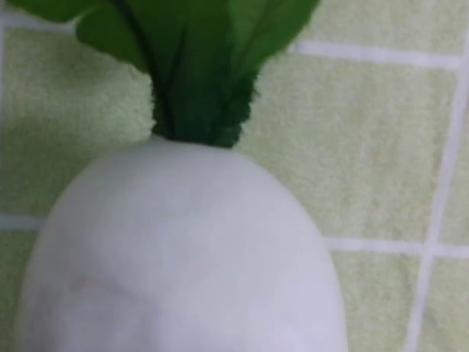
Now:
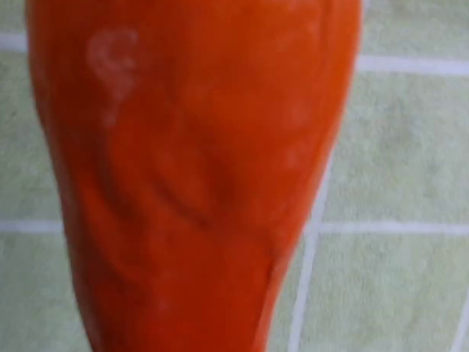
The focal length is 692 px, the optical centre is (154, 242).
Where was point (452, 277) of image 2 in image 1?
out of view
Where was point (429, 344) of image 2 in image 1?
out of view
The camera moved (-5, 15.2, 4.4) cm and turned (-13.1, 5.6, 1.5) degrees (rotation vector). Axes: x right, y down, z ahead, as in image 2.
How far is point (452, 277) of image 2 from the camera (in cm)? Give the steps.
Match in image 1: out of view, so can't triangulate
Depth ≈ 18.2 cm
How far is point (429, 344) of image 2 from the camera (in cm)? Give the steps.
Match in image 1: out of view, so can't triangulate
Depth ≈ 19.0 cm
